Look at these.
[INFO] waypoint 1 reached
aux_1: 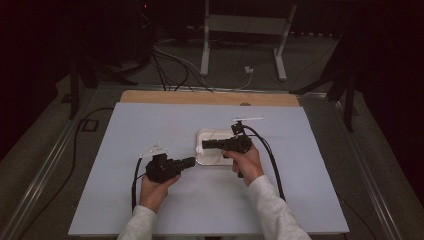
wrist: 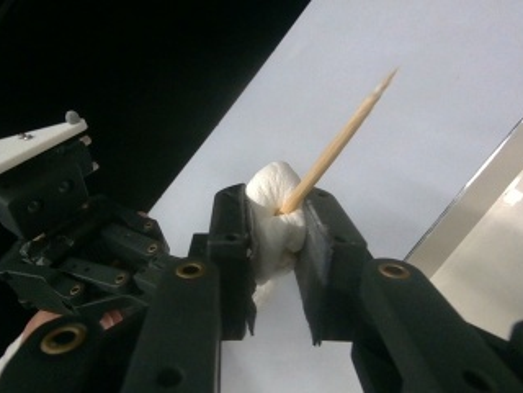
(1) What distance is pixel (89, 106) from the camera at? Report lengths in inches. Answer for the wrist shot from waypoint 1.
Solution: 34
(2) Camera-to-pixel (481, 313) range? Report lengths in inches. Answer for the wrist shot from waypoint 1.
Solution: 7
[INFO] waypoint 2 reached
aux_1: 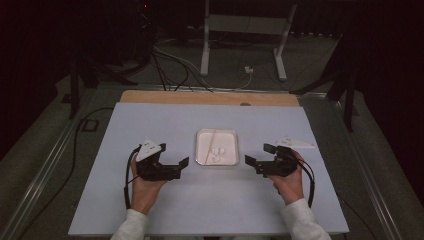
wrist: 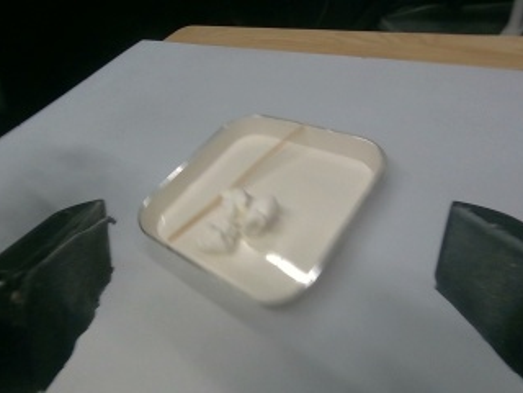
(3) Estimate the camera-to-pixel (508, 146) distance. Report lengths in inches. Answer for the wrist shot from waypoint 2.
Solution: 10
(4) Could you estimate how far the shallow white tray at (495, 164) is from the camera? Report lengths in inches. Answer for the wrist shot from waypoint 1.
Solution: 8
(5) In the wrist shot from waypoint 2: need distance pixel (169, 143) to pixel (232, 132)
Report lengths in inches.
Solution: 3
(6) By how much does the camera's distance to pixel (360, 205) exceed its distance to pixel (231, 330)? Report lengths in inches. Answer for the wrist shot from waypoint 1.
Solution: 7
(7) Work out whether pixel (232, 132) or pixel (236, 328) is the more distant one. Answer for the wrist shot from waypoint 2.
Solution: pixel (232, 132)
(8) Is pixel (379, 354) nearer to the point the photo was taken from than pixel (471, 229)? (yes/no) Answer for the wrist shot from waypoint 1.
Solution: yes
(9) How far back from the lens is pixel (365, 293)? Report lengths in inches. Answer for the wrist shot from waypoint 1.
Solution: 3
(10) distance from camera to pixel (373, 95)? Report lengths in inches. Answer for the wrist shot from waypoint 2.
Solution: 13
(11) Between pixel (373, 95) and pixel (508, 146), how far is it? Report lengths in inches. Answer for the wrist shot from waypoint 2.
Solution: 5
